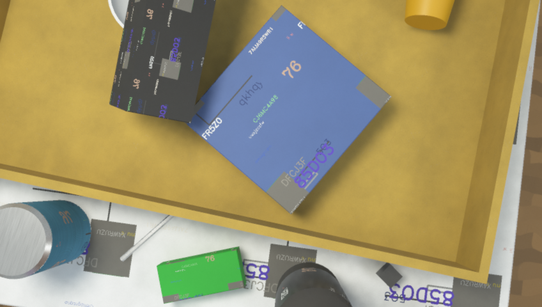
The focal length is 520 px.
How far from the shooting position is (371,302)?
0.594 meters

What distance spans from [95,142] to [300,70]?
0.258 m

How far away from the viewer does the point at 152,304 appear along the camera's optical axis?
23.66 inches

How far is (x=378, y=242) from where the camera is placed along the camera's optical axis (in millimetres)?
595

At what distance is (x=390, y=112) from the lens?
604mm

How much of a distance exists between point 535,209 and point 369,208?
0.994 meters

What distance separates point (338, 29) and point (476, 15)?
163mm

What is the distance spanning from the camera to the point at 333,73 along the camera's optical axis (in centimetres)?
56.0

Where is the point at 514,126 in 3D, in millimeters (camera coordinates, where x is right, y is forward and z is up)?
(250, 528, 27)

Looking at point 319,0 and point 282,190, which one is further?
point 319,0

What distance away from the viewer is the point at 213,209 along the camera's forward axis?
23.74 inches

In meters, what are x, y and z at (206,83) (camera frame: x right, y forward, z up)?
(-0.077, 0.612, 0.083)

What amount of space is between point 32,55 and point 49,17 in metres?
0.050

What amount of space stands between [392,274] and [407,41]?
0.884 feet

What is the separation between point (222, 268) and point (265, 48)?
247mm

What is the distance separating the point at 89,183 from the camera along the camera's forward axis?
0.591 m

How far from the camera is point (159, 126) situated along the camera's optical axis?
611 mm

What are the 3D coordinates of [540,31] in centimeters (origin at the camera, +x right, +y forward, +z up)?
(74.0, 141.6, 33.4)

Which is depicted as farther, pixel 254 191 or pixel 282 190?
pixel 254 191

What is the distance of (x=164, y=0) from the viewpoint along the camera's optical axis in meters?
0.490
